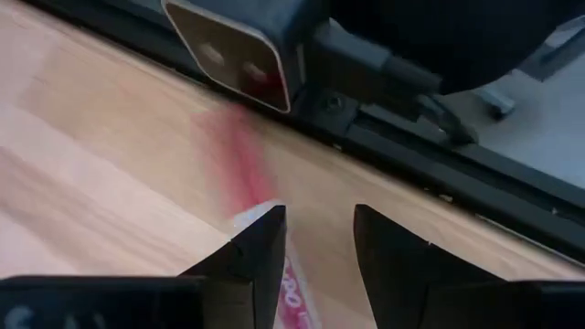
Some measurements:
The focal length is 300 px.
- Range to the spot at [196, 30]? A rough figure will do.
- 9 cm.
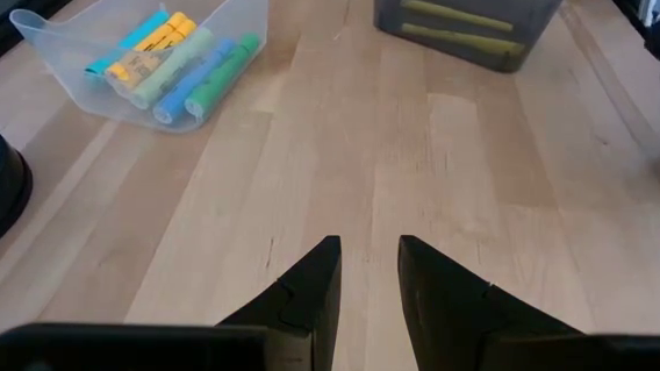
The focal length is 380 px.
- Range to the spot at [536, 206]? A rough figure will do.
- 29 cm.
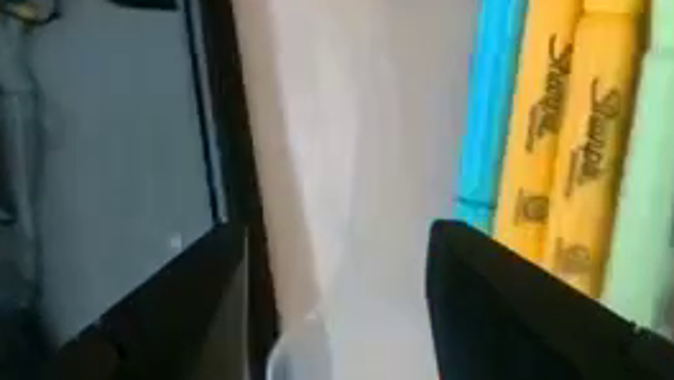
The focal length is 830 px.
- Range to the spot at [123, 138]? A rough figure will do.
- 225 cm.
